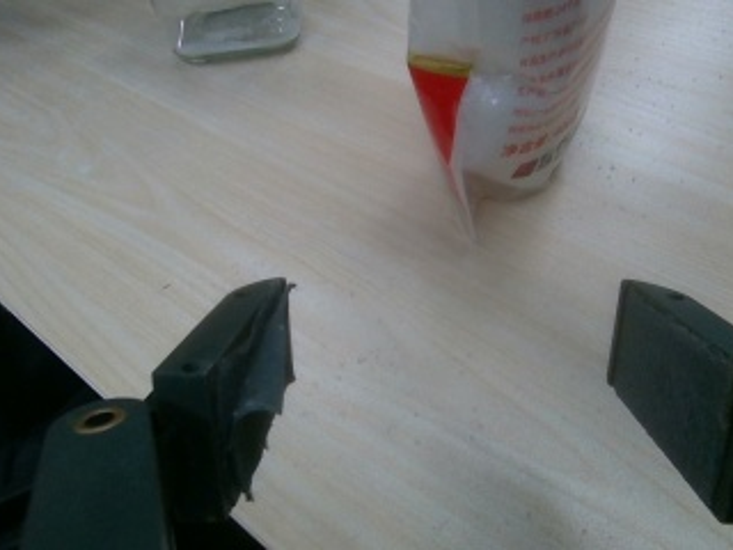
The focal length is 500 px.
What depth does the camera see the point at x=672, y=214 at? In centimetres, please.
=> 18.7
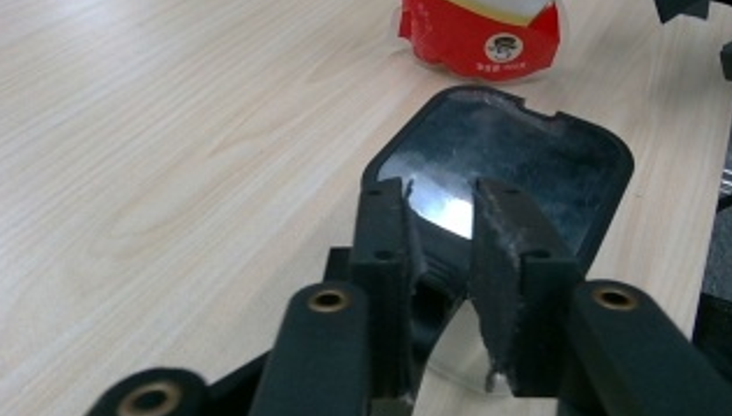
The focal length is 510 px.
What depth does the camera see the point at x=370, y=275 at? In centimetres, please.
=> 7.8
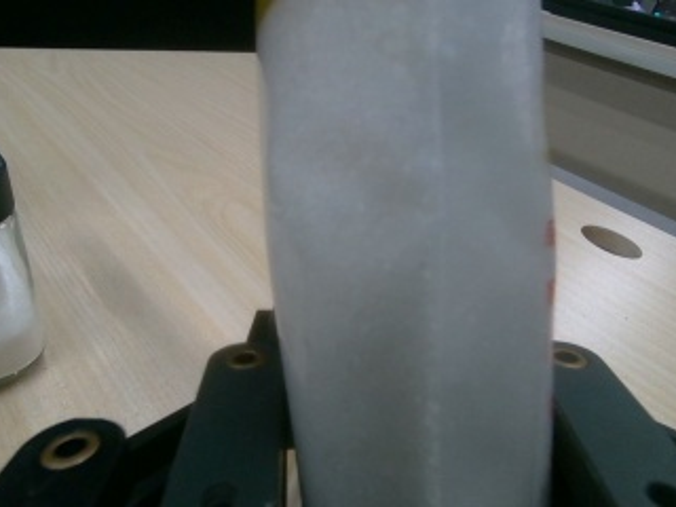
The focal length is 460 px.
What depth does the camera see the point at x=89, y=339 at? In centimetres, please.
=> 20.1
